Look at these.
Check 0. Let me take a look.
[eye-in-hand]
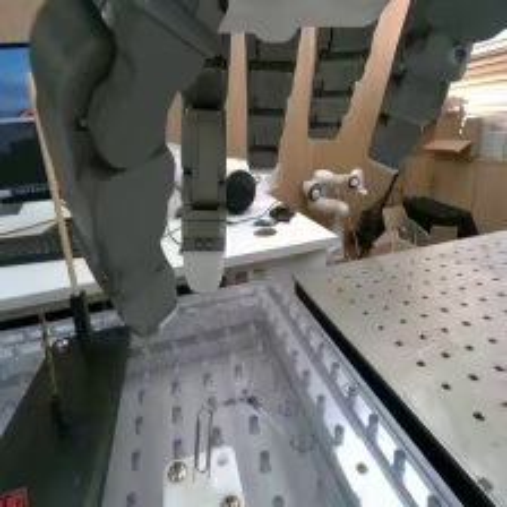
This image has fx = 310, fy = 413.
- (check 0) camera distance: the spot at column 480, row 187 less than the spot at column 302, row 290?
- Nope.
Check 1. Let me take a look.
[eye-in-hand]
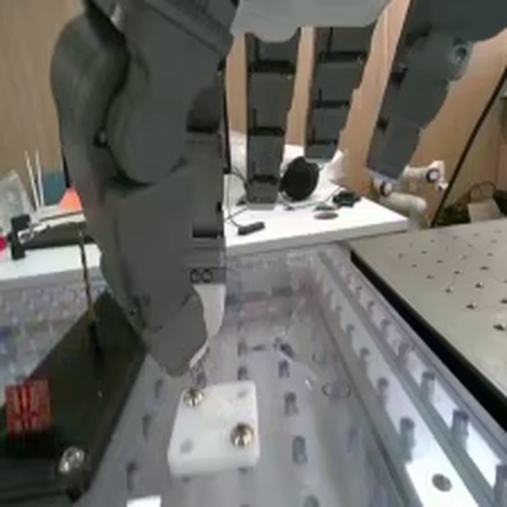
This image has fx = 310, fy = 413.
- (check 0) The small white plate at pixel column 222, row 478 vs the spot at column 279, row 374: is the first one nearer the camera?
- Yep.
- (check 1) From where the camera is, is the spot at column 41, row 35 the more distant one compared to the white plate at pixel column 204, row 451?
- Yep.
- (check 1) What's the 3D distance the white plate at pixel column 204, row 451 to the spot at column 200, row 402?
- 4.3 cm.
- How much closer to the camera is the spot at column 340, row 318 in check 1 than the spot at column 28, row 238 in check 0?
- 50.6 cm.
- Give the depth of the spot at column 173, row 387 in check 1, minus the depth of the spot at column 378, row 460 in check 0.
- 7.4 cm.
